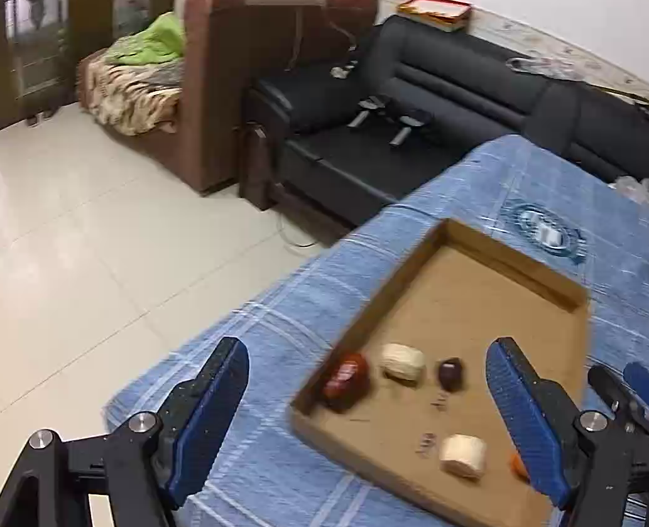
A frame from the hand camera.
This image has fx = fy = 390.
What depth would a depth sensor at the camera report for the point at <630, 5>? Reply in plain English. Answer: Maybe 92.2 centimetres.
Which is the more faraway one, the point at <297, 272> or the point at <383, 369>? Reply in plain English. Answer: Looks like the point at <297, 272>.
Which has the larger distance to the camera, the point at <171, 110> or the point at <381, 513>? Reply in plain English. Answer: The point at <171, 110>, by depth.
